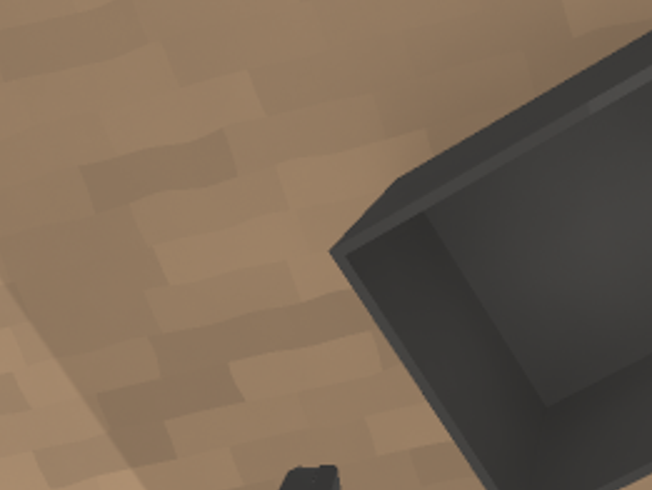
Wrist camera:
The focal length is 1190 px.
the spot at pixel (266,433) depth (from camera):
358 mm
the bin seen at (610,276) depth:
316 mm
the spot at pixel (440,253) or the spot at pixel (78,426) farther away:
the spot at pixel (78,426)
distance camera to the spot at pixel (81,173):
350 mm
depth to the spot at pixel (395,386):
344 mm
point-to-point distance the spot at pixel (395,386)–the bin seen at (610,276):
71 mm
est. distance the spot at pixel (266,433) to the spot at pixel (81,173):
88 mm
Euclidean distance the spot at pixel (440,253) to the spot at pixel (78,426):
127 mm
